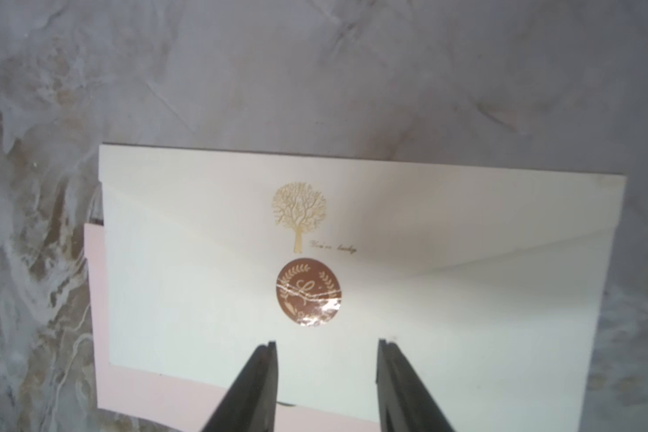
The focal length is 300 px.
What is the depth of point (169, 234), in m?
0.145
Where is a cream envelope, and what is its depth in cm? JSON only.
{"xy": [413, 248], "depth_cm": 12.1}
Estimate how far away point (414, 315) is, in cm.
12.7
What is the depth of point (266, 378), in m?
0.080
